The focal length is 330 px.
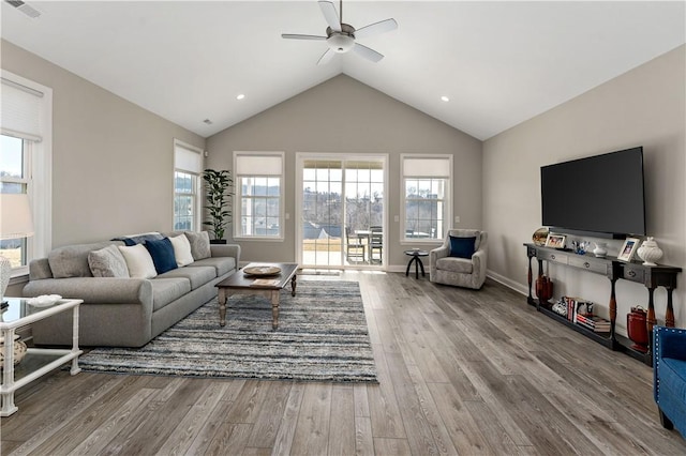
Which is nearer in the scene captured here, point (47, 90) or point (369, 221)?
point (47, 90)

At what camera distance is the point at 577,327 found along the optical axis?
11.3ft

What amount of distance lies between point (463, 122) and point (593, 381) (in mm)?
5051

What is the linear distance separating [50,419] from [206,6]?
3.82 metres

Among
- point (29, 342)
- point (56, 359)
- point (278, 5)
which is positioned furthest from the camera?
point (278, 5)

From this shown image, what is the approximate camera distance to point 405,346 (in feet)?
10.1

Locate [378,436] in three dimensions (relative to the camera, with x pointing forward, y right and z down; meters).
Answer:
(1.83, 0.20, 1.16)

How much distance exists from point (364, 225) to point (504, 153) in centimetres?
298

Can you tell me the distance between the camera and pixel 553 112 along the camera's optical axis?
4469 mm

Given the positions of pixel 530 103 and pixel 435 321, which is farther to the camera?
pixel 530 103

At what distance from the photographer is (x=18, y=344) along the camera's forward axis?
7.30ft

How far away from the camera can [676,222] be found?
279cm

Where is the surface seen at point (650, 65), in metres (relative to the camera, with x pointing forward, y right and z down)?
(3.03, 2.85, -1.51)

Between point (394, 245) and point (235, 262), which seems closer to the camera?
point (235, 262)

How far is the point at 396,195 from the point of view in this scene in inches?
271

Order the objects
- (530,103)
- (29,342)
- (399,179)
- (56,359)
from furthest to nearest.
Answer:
(399,179) → (530,103) → (29,342) → (56,359)

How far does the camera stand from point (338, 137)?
687cm

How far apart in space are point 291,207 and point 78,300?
4.60 metres

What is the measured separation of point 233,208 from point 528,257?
553 cm

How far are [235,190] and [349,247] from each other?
2736 mm

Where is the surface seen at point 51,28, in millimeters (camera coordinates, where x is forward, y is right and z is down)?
(2980, -2651, -1821)

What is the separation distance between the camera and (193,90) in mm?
4953

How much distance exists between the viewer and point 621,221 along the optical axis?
3174 millimetres
